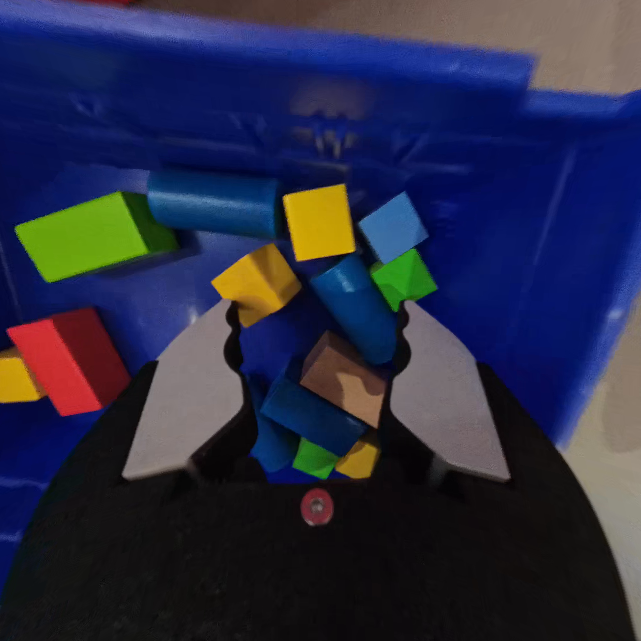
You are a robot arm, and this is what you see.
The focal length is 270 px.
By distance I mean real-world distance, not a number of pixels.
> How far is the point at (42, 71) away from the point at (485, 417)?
Somewhere around 13.9 cm.
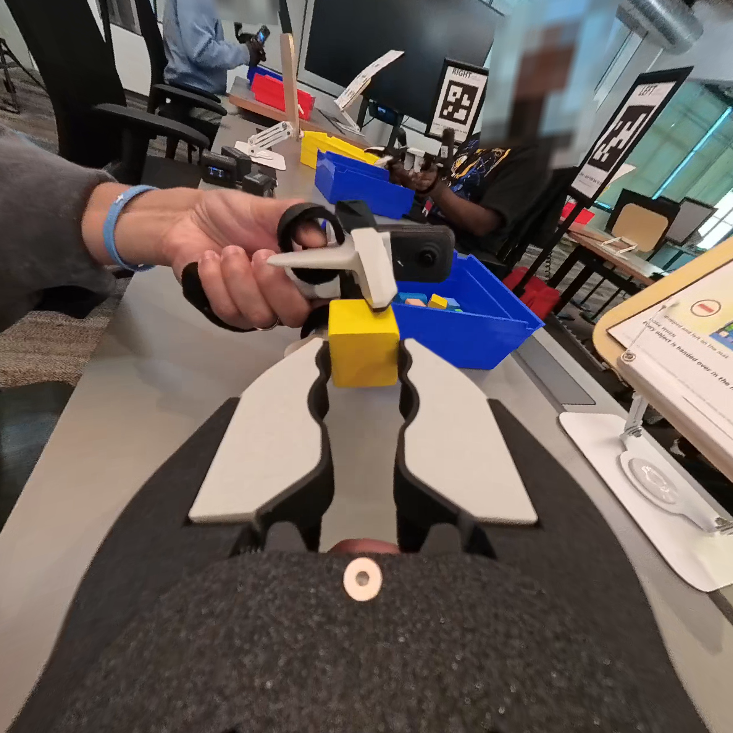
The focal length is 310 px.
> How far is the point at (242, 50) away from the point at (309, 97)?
Somewhere around 51.1 cm.
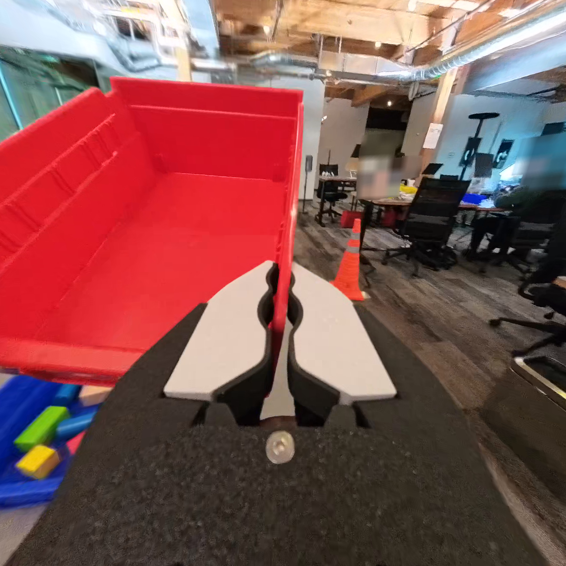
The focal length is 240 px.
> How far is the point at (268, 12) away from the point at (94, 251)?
Somewhere around 552.8 cm.
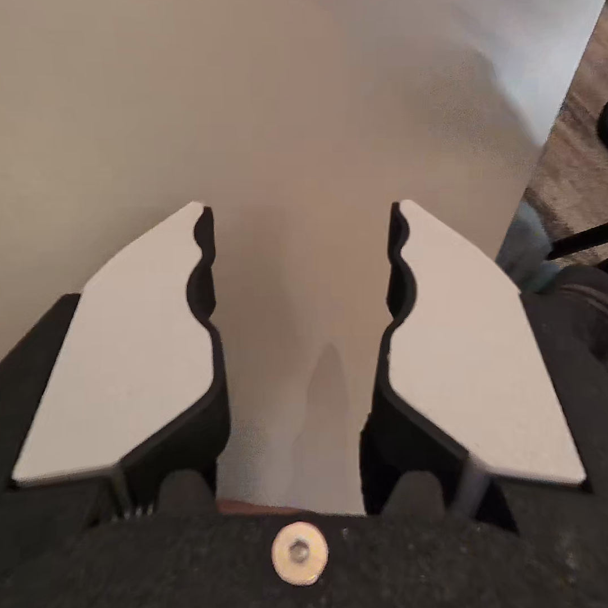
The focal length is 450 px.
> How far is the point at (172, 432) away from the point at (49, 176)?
Somewhere around 13.9 cm.
